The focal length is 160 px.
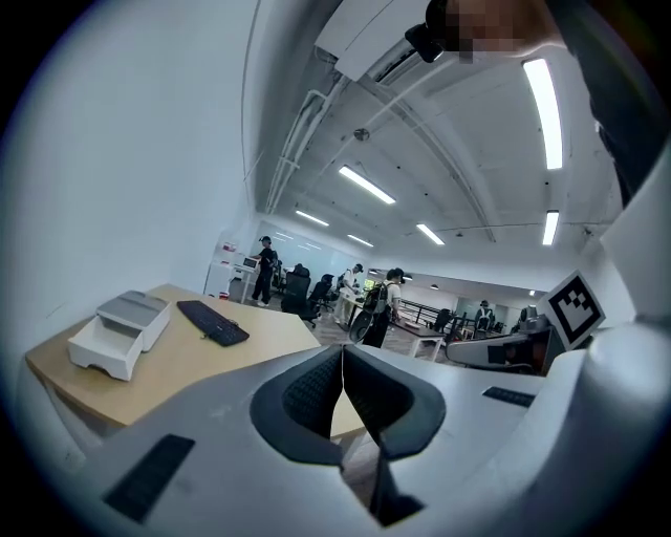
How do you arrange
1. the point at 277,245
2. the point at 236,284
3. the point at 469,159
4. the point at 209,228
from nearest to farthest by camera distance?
1. the point at 209,228
2. the point at 469,159
3. the point at 236,284
4. the point at 277,245

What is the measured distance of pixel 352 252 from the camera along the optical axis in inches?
221.73

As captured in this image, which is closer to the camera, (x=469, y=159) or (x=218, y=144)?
(x=218, y=144)

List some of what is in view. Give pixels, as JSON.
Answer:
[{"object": "box", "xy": [116, 330]}]

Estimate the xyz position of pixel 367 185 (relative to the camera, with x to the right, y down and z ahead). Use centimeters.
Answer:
(48.3, -138.5, 244.1)

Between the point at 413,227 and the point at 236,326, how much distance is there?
217.37 inches

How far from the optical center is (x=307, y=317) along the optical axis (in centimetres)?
235.3

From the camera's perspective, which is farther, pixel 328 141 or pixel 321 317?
pixel 321 317

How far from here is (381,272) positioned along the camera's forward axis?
5.64m

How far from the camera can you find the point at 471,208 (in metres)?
2.64

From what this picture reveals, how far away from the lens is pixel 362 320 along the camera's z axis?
2.04 metres

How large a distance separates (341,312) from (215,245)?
3111 mm

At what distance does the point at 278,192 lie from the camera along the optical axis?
342.9 centimetres

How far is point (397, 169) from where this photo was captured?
277.3 cm

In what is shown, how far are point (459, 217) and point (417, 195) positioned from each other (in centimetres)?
129.6

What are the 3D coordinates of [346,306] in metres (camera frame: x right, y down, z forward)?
(0.203, 0.965, 3.894)

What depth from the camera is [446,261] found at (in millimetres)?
4508

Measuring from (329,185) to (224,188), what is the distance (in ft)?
10.94
